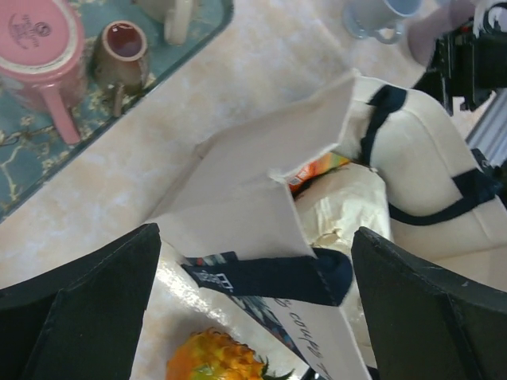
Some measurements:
Prompt: Hit the mug handle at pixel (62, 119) sideways toward the farthest side edge of the frame. Which way is that, right or left?
Response: right

Prompt: If a horizontal line swept down the image from its top edge, which would it touch first, the pink ghost mug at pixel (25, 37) or the mug handle?
Response: the pink ghost mug

Prompt: With y measured upward from the image's bottom edge, is the y of the pink ghost mug less than the y of the mug handle?
Response: no

Prompt: In photo terms, if a rope tied to the mug handle is pulled rightwards, does the mug handle move away from the centre or toward the centre?
Response: toward the centre

Prompt: In the camera's view, would moving the gripper a little to the left bring it sideways nearer to the pink ghost mug?
Response: yes

